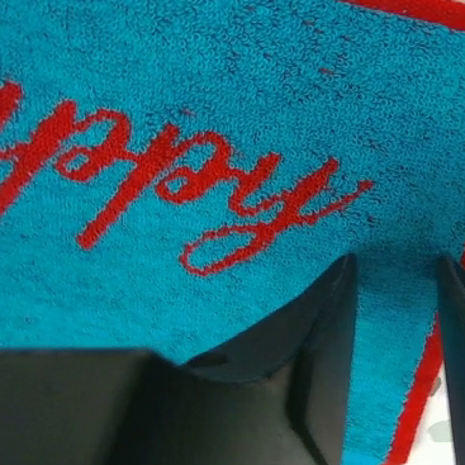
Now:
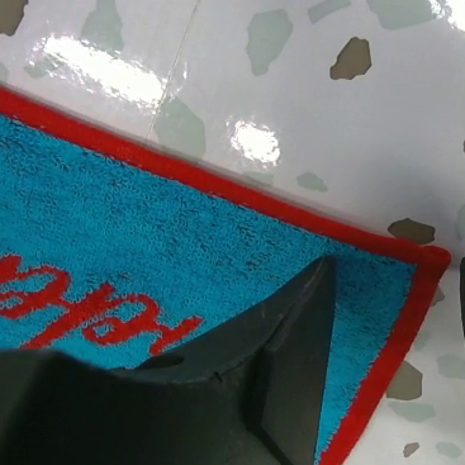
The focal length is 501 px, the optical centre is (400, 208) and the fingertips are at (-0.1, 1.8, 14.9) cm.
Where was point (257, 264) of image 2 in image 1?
[332, 70]
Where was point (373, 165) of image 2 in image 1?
out of view
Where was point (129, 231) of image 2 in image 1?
[181, 47]
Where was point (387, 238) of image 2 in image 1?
out of view
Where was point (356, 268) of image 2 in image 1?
[453, 58]
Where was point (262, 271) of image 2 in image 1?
[339, 80]
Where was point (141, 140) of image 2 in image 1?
out of view
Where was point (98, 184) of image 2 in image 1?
out of view
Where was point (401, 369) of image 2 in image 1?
out of view
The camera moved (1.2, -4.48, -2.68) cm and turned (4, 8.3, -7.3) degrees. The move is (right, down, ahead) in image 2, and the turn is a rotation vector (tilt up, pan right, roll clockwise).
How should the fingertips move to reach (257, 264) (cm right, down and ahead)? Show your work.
Same point in image 1: (332, 70)
Lens distortion: small
With the camera's turn undone = (332, 70) rotated by (-4, -8.3, 7.3) degrees = (274, 91)
Disparity in y = 91 − 264 = -173 px
Pixels from centre = 91 − 208 = -117 px
Depth = (focal length × move down − pixels from centre × move ahead) / disparity = (501 × (-4.48) − (-117) × (-2.68)) / (-173) = (-2244.48 − 313.56) / (-173) = -2558.04 / (-173) = 14.8 cm
Right of the camera = (x − centre x) × depth / focal length = (257 − 400) × 14.8 / 501 = -4.2 cm
Down from the camera = (y − centre y) × depth / focal length = (264 − 208) × 14.8 / 501 = 1.7 cm
From the fingertips = (right, down, depth) − fingertips = (-4.2, 1.7, 14.8) − (-0.1, 1.8, 14.9) = (-4.1, -0.1, -0.1) cm
Between the fingers? maybe
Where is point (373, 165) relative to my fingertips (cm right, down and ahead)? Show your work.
Same point in image 1: out of view, so can't triangulate
Depth ≈ 13.9 cm
Right of the camera = (x − centre x) × depth / focal length = (373 − 400) × 13.9 / 501 = -0.7 cm
Down from the camera = (y − centre y) × depth / focal length = (165 − 208) × 13.9 / 501 = -1.2 cm
From the fingertips = (right, down, depth) − fingertips = (-0.7, -1.2, 13.9) − (-0.1, 1.8, 14.9) = (-0.6, -3.0, -1.0) cm
Between the fingers? no
